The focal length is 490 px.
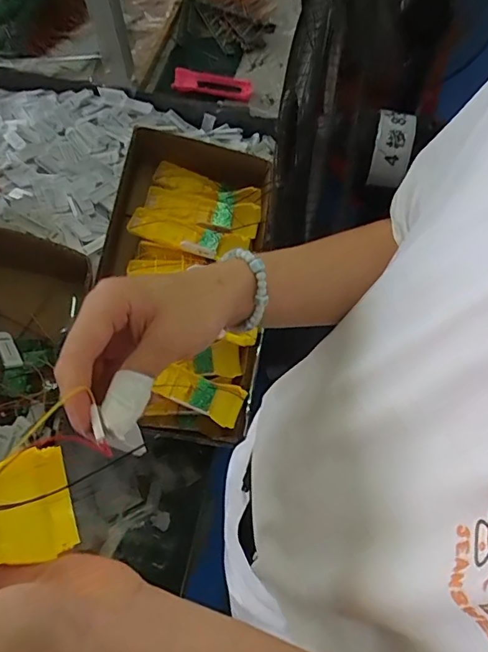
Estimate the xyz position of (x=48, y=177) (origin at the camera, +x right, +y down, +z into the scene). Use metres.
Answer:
(-0.332, -0.251, 0.834)

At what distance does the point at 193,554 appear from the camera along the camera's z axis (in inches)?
24.95

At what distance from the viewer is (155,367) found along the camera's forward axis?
11.33 inches

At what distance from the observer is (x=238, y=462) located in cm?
50.4

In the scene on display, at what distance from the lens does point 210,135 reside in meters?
0.914

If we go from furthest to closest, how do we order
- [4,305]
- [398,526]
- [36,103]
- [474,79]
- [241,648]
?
[474,79]
[36,103]
[4,305]
[398,526]
[241,648]

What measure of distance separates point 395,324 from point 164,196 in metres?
0.513

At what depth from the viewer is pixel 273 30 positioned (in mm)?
1148

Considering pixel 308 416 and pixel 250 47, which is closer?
pixel 308 416

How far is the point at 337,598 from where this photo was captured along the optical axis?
0.297 metres

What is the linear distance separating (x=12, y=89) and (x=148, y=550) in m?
0.876

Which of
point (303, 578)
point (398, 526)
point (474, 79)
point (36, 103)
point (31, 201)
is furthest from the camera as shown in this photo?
point (474, 79)

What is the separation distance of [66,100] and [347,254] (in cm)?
75.9

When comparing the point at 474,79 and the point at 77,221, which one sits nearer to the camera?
the point at 77,221

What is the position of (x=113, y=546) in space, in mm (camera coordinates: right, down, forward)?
(-161, 272, 608)

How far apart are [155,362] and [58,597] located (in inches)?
4.98

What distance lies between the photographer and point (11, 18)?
984 millimetres

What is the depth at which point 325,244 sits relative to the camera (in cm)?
41.2

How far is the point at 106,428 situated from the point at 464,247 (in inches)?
8.41

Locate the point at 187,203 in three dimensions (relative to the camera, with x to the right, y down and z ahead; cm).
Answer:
(-8.3, -18.0, 71.8)

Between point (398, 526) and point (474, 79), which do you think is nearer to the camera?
point (398, 526)

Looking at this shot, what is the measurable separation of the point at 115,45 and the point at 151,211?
0.410 m

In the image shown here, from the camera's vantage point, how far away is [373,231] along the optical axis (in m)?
0.433
